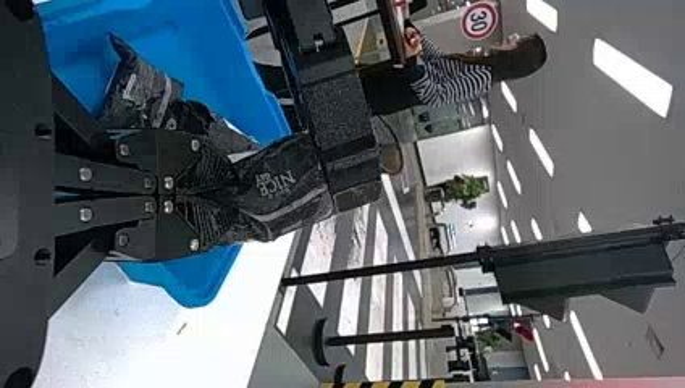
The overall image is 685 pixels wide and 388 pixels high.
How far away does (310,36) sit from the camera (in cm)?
16.2

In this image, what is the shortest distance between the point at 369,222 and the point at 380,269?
2.401 m

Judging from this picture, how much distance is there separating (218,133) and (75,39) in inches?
5.58

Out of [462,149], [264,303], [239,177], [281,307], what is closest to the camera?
[239,177]

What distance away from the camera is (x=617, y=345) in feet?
14.206

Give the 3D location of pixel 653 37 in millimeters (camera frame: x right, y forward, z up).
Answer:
(2420, 2765, 1225)

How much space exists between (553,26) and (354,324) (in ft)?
13.825

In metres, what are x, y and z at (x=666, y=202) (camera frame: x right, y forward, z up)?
(2.702, 2.954, -0.089)

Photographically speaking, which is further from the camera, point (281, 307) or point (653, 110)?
point (653, 110)

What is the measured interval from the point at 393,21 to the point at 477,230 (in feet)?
18.872

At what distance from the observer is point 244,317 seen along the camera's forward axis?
0.464 m

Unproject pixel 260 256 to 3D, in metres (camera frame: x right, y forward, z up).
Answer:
(-0.130, 0.525, -0.096)

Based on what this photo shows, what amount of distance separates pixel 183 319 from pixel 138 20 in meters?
0.312

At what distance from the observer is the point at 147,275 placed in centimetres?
29.1

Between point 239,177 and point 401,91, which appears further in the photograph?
point 401,91

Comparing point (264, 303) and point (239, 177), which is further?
point (264, 303)

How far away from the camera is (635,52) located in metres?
2.984

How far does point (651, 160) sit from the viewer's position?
10.000 feet

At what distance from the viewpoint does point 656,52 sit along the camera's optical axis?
2.752 metres

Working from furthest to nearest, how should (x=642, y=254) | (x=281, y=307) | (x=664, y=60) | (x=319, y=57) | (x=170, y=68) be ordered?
(x=664, y=60)
(x=281, y=307)
(x=642, y=254)
(x=170, y=68)
(x=319, y=57)

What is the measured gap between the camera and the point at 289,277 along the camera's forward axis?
2063 millimetres

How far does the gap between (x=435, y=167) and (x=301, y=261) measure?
15.973ft

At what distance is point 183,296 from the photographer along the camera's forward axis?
280 mm
